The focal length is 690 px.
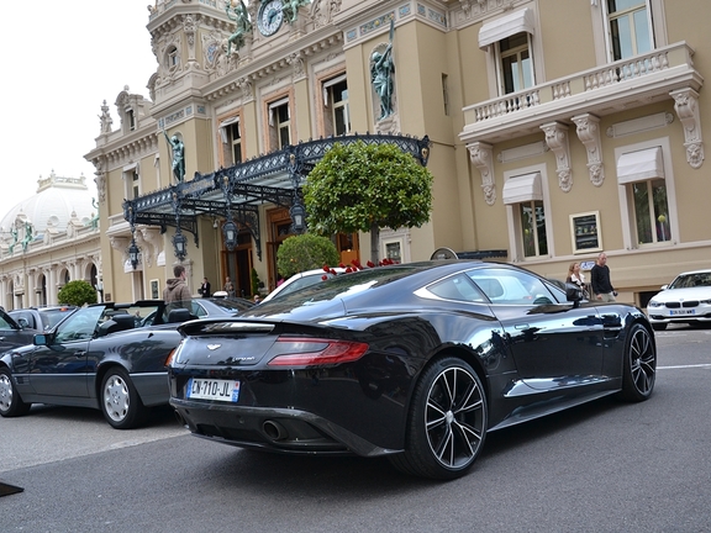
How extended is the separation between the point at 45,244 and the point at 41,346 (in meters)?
48.6

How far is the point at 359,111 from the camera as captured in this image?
22193 millimetres

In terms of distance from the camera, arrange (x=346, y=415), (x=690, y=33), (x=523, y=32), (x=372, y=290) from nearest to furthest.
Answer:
1. (x=346, y=415)
2. (x=372, y=290)
3. (x=690, y=33)
4. (x=523, y=32)

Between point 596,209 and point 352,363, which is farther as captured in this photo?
point 596,209

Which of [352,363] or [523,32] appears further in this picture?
[523,32]

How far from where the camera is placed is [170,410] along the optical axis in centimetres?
774

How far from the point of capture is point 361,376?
3.93m

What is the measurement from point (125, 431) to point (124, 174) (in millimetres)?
30354

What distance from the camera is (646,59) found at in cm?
1713

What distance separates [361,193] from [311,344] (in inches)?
486

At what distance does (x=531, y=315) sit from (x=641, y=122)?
14.6 m

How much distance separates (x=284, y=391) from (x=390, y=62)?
734 inches

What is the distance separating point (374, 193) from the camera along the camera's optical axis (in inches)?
633

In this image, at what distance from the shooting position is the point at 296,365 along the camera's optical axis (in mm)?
3909

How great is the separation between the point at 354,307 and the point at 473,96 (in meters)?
18.2

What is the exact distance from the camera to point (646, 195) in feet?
59.6

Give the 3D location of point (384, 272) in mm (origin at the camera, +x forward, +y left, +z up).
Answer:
(5156, -215, -41)

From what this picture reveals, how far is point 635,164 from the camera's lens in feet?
57.7

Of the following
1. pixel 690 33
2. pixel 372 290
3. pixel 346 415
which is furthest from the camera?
pixel 690 33

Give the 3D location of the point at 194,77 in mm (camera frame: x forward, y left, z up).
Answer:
(28864, 6740, 7927)

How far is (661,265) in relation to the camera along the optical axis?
17328 millimetres

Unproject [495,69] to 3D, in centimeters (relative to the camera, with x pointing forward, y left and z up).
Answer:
(2084, -420, 590)

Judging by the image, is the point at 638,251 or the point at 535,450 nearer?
the point at 535,450
